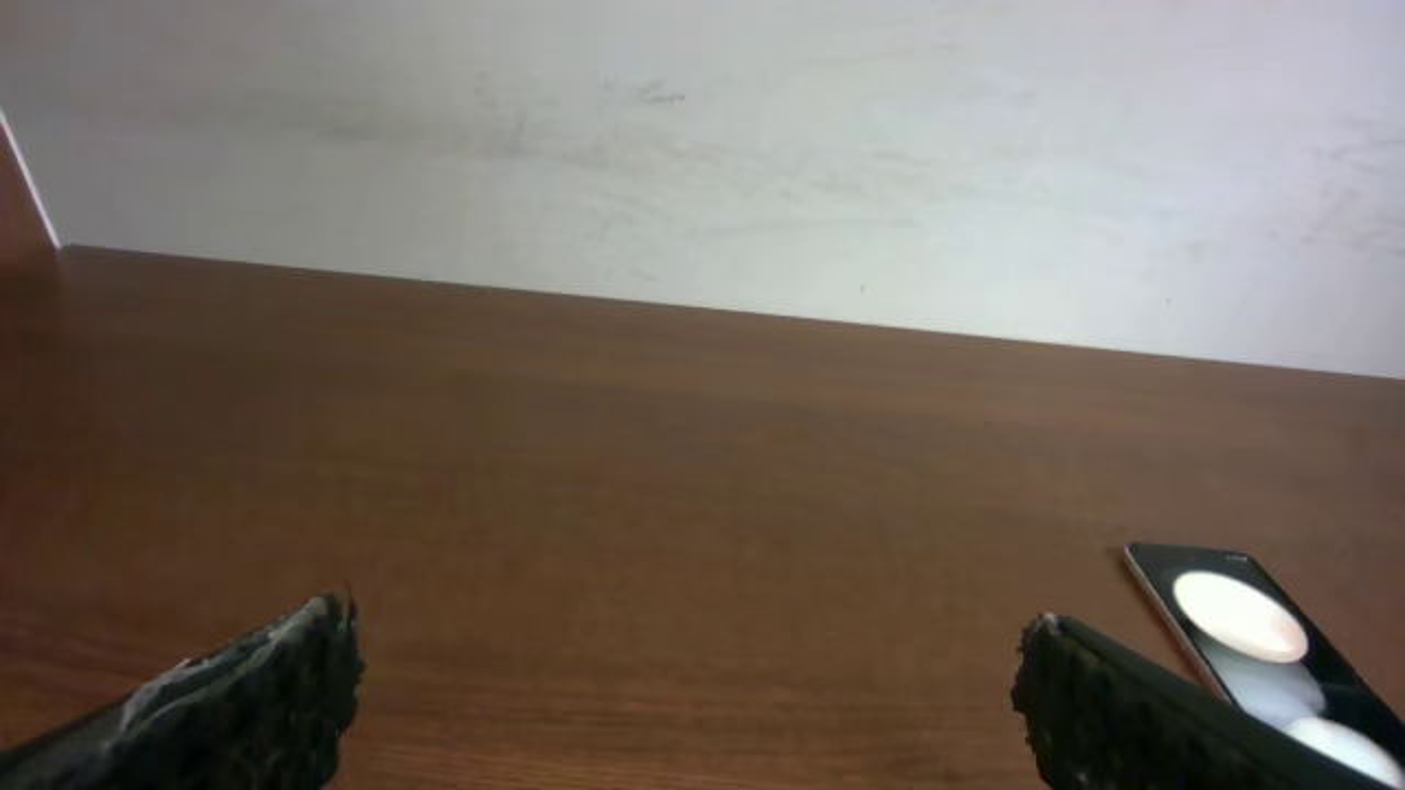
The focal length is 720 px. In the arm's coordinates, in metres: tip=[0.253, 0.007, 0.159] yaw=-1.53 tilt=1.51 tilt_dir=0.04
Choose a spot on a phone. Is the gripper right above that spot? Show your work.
Phone: pixel (1265, 657)
Spot straight below the gripper: below the picture
Error right in the picture ≈ 0.273 m
Error up in the picture ≈ 0.158 m
Picture right, in the arm's axes = (cos(yaw), sin(yaw)) = (cos(-1.53), sin(-1.53)) = (0.041, -0.999)
Picture up, in the arm's axes = (-sin(yaw), cos(yaw)) = (0.999, 0.041)
Move = error right × picture right + error up × picture up = 0.273 × (0.041, -0.999) + 0.158 × (0.999, 0.041) = (0.169, -0.266) m
Goal = tip + move = (0.253, 0.007) + (0.169, -0.266) = (0.422, -0.259) m
Distance to move = √(0.169² + (-0.266)²) = 0.315 m
Lined up (within 0.02 m)? 0.315 ≥ 0.02, so no
